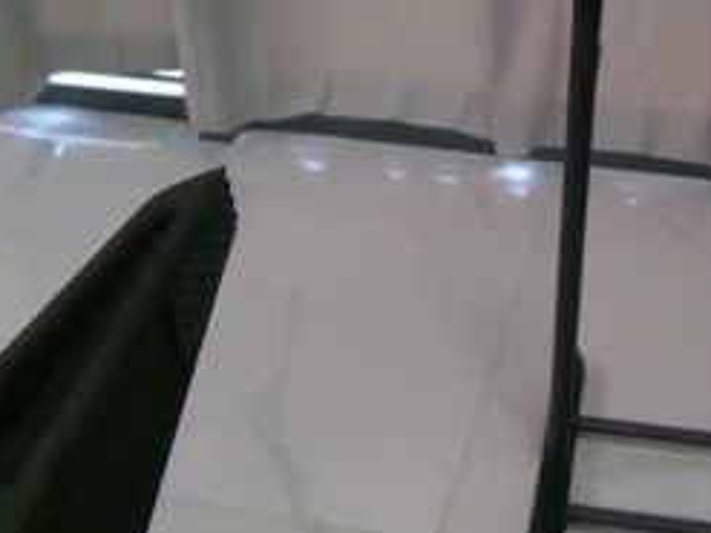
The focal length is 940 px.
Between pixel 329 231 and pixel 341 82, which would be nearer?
pixel 329 231

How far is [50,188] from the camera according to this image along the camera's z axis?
1.63 m

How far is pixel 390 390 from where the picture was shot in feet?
3.90

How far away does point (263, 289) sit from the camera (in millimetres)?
1386

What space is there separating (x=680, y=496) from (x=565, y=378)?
0.658 ft

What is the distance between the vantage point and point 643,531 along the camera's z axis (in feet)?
3.16

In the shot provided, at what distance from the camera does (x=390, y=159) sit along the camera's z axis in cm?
167.6

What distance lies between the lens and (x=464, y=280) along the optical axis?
138.3 cm

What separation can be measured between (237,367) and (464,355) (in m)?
0.29

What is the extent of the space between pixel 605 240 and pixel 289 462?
0.65 meters

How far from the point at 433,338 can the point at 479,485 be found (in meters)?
0.27

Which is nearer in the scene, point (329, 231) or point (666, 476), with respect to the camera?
point (666, 476)

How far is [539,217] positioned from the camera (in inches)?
58.92

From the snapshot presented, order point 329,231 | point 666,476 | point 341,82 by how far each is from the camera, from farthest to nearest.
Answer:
point 341,82, point 329,231, point 666,476

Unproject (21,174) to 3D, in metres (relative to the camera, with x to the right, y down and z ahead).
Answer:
(-0.546, -0.155, 1.665)

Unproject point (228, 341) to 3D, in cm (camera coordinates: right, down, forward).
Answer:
(-16.0, 9.8, 128.7)

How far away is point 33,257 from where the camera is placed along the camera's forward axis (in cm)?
146.5

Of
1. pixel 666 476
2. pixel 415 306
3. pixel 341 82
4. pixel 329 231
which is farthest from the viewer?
pixel 341 82

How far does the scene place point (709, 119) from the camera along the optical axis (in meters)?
1.59

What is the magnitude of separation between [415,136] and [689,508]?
3.043 ft

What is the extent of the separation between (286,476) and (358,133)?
2.705 feet

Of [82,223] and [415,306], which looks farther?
[82,223]

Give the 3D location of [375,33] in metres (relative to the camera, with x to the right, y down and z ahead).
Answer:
(0.040, -0.425, 1.709)
